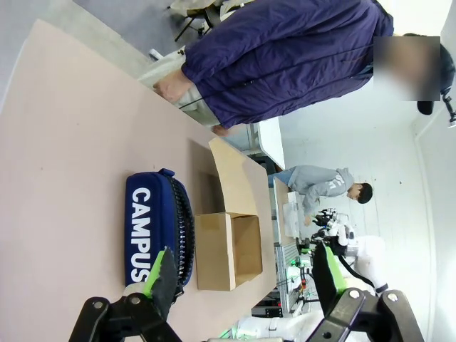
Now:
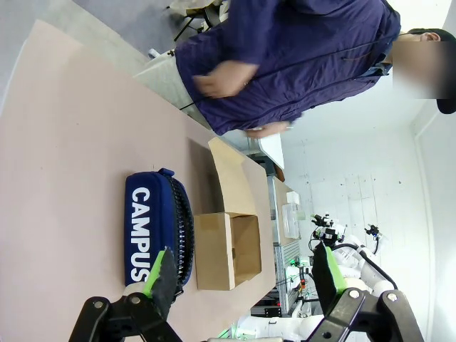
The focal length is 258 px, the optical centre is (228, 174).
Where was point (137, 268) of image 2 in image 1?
[138, 269]
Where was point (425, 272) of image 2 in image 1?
[425, 272]
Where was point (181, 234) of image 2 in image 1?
[181, 235]
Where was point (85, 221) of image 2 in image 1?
[85, 221]
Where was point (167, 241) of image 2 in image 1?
[167, 241]
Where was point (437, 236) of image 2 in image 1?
[438, 236]
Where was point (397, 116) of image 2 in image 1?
[397, 116]
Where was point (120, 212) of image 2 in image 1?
[120, 213]
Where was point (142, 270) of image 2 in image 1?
[143, 271]
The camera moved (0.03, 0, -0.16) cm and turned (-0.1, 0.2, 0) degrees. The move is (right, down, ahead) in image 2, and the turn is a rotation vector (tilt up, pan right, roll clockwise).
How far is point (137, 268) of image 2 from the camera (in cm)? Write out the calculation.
Match in image 1: (138, 269)
Lens distortion: too large to triangulate
Depth ≈ 37.7 cm
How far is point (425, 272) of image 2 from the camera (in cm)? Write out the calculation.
Match in image 1: (425, 272)
Lens distortion: too large to triangulate
Depth ≈ 266.8 cm
